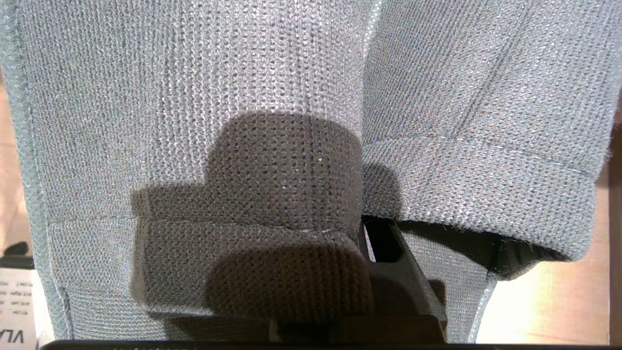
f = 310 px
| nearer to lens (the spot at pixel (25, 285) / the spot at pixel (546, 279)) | The spot at pixel (25, 285) |
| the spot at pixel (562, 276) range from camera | 24.2 inches |
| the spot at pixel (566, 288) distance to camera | 24.0 inches |
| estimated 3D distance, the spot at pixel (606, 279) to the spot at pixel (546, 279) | 4.8 inches |
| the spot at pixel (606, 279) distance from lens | 24.3 inches |
